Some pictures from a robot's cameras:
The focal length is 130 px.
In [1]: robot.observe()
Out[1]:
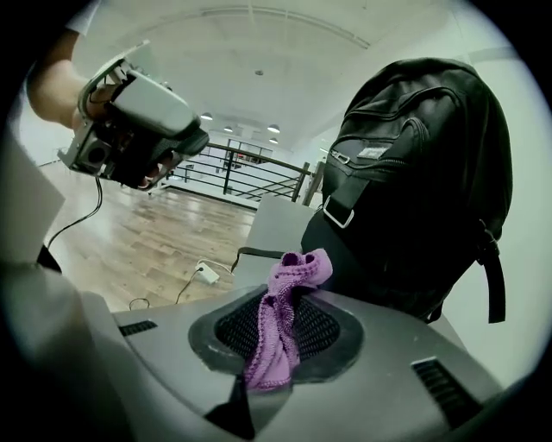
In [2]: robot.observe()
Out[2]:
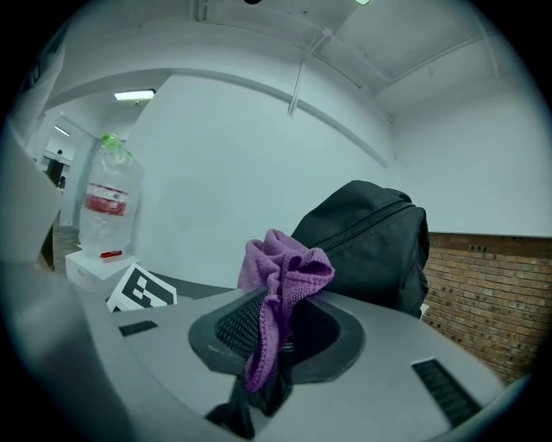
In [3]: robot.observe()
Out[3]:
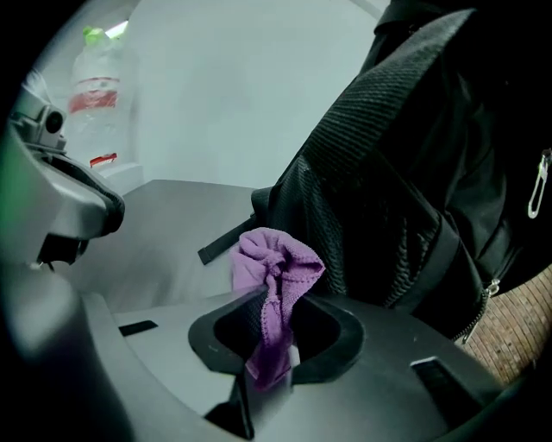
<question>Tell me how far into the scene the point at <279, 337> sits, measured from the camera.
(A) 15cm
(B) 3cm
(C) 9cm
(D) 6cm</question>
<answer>C</answer>
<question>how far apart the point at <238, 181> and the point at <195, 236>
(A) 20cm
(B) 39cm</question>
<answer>B</answer>
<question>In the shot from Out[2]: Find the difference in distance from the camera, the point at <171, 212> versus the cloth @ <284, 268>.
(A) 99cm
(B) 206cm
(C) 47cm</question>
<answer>C</answer>
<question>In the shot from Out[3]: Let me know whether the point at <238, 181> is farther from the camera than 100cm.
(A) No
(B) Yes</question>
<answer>A</answer>
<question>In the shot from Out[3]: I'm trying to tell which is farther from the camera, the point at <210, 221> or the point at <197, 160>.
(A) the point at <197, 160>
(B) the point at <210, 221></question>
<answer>A</answer>
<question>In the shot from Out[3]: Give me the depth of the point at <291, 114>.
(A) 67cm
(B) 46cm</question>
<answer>B</answer>
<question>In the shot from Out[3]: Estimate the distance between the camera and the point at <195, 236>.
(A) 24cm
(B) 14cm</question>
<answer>A</answer>
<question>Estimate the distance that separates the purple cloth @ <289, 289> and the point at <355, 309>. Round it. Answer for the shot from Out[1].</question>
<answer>5cm</answer>
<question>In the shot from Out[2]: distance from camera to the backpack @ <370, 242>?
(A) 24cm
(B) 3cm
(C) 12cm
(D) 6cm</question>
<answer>C</answer>
